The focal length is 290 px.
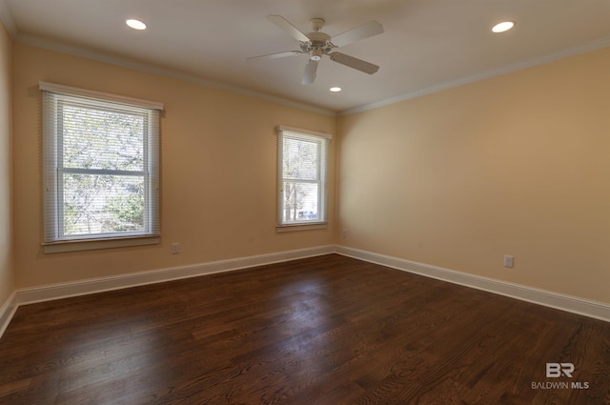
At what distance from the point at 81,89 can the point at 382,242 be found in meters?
4.47

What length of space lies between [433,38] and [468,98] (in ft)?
4.29

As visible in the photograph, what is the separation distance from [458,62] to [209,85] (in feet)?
10.3

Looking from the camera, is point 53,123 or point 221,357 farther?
point 53,123

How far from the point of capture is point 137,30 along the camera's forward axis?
2.75 meters

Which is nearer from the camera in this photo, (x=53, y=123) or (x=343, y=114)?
(x=53, y=123)

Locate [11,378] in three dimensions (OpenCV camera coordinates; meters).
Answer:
(-1.82, 1.09, 1.78)

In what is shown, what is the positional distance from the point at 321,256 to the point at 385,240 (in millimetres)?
1191

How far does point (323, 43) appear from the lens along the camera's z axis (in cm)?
251

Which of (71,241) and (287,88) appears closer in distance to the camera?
(71,241)

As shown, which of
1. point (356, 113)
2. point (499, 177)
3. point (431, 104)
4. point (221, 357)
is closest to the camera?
point (221, 357)

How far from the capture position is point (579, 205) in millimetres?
2912

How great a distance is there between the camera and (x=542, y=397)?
67.1 inches

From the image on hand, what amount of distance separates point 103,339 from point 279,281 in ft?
6.43

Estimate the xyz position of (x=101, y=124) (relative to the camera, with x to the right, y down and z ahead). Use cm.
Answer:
(-230, -88, 324)

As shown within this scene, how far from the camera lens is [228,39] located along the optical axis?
2.86m

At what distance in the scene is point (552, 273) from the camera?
309 cm

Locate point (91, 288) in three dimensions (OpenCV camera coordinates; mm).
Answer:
(-2412, 967, 3234)

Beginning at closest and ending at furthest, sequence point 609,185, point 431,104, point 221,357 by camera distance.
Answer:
point 221,357 < point 609,185 < point 431,104

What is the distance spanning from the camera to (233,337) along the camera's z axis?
2324 mm

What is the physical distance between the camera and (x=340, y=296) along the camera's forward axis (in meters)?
3.25

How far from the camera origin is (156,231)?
3.62 m

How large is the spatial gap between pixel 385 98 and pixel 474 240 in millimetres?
2505
